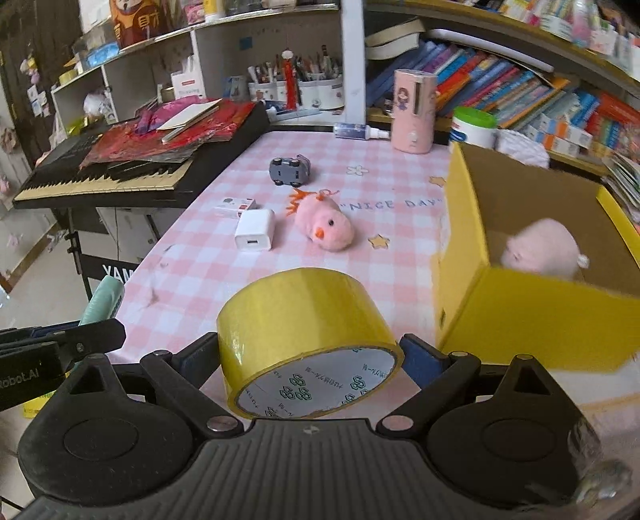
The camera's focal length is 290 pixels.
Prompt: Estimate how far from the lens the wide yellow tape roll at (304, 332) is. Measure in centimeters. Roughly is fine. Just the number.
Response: 9

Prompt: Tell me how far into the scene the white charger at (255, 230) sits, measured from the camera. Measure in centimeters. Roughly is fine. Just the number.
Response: 34

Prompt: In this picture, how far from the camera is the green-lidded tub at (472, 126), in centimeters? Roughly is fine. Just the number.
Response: 45

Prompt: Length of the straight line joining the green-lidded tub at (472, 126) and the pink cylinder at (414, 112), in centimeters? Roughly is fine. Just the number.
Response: 11

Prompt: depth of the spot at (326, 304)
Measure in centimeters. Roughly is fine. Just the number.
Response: 10

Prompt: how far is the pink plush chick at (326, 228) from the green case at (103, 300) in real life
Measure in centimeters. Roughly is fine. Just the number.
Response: 23

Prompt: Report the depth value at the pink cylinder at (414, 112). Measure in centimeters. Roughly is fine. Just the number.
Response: 47

